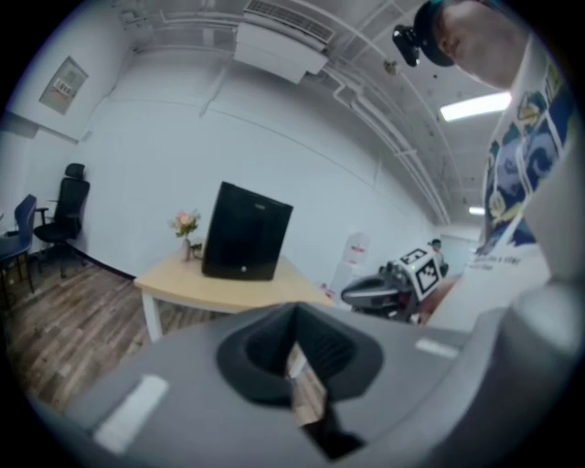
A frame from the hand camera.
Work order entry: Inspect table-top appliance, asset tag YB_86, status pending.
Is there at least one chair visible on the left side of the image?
Yes, there is.
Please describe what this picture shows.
A wide-angle view from a gripper-mounted camera shows a white-walled room with a black box-shaped appliance and a vase of flowers on a light wooden table, chairs to the left, and a person at the right.
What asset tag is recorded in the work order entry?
The recorded asset tag is YB_86.
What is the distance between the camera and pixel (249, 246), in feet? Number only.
2.3
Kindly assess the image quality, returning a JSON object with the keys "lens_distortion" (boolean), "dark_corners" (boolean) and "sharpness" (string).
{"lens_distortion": true, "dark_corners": true, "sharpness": "somewhat soft"}
